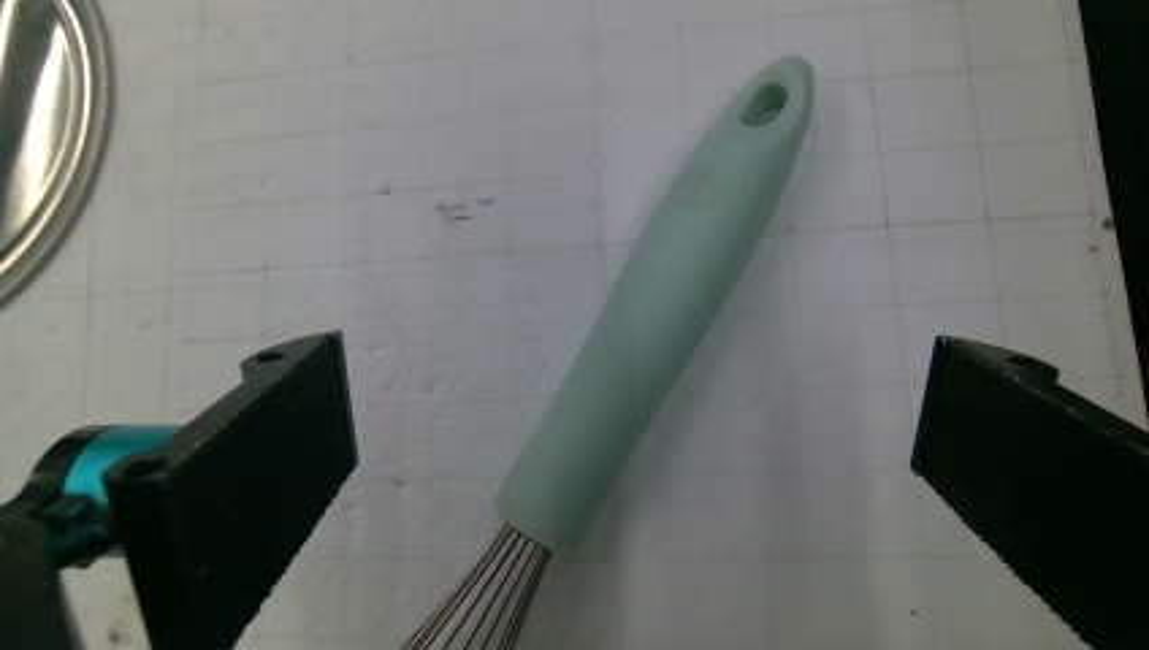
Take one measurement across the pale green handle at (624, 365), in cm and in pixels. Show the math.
Actual size: about 2.2 cm
Edge pixels: (584, 343), (668, 391)
Size in pixels = sqrt((668 - 584)^2 + (391 - 343)^2) = 97 px
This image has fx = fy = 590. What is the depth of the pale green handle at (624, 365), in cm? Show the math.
Distance from the camera = focal length * actual size / size in pixels = 590 * 2.2 / 97 = 13.4 cm
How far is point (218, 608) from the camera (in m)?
0.06
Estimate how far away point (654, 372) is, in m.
0.13
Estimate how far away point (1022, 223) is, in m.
0.14
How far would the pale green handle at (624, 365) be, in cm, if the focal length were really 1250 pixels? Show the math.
Distance from the camera = focal length * actual size / size in pixels = 1250 * 2.2 / 97 = 28.4 cm
